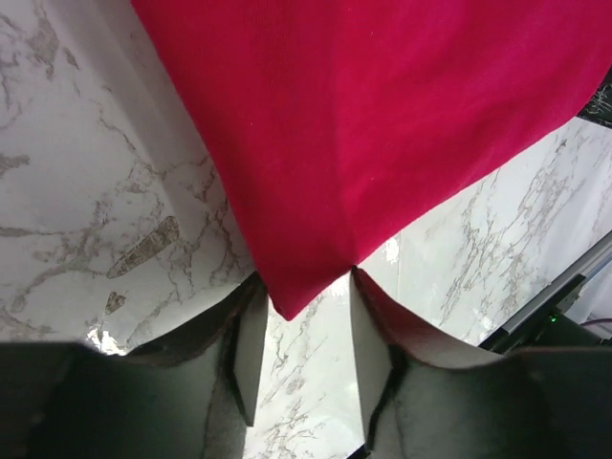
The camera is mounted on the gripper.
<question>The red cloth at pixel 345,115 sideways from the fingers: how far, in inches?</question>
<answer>0.5 right</answer>
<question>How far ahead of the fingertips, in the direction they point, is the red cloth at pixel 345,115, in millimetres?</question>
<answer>28</answer>
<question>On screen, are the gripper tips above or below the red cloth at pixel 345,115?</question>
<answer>below</answer>
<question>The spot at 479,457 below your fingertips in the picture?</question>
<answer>yes</answer>
